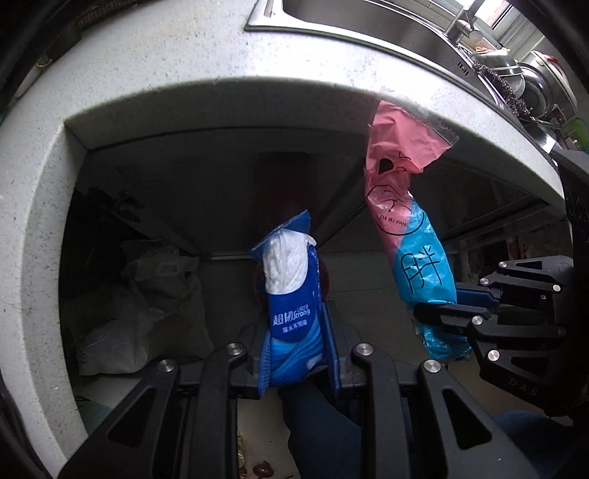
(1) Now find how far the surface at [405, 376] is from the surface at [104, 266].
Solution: Best guess: 56.5 cm.
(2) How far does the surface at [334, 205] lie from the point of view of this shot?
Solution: Its depth is about 38.4 cm.
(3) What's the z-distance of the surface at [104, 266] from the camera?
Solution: Looks like 37.2 cm.
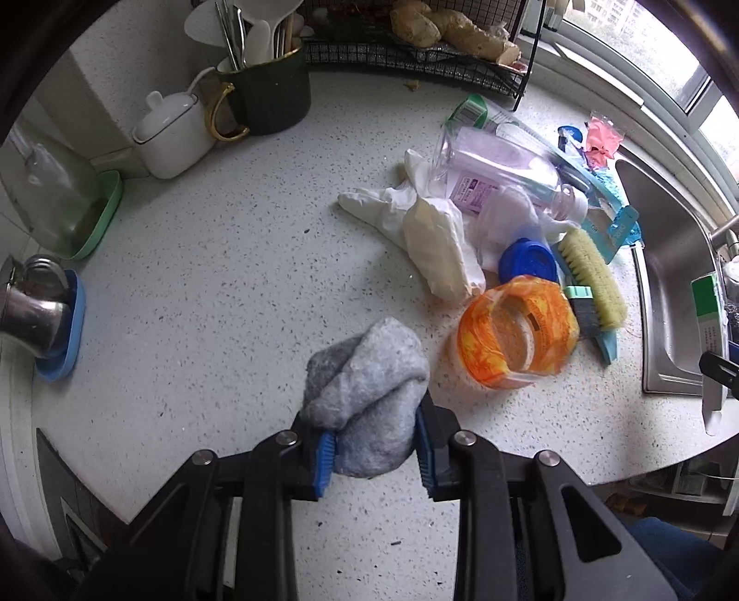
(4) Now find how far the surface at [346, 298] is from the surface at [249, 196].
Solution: Best guess: 12.8 cm.
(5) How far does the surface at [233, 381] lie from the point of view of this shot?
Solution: Its depth is about 17.4 cm.
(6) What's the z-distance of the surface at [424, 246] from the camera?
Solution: Looks like 17.5 cm.
